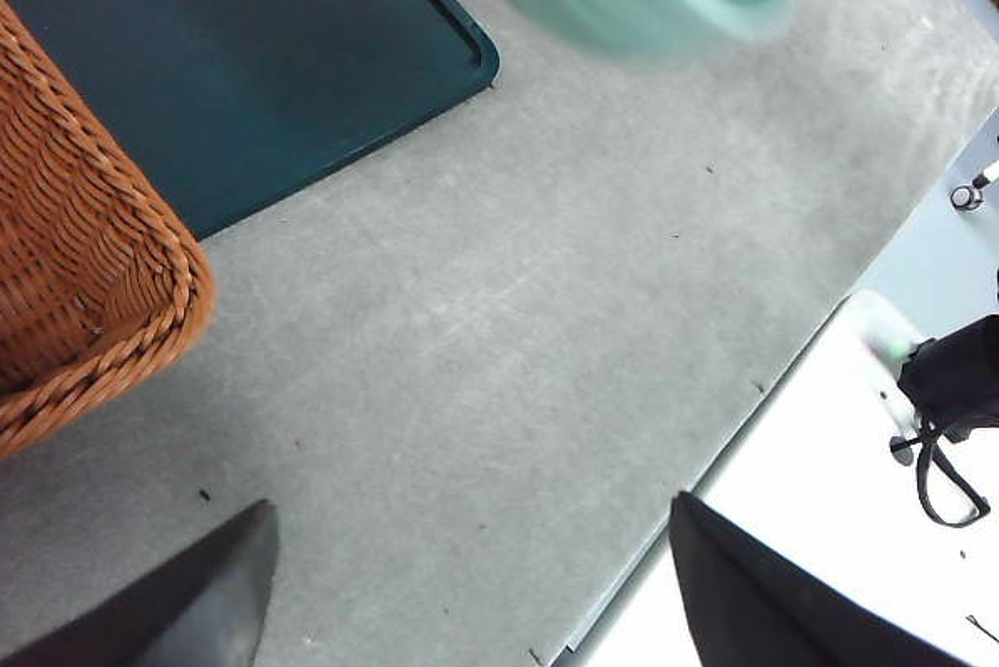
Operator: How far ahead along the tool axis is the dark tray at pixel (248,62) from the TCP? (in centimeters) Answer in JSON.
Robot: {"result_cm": 32.3}
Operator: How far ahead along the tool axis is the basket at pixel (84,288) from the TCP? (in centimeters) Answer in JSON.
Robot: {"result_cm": 19.0}
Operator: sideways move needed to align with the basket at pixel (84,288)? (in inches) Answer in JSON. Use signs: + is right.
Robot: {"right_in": -6.3}
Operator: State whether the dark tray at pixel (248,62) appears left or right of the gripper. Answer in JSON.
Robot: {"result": "left"}
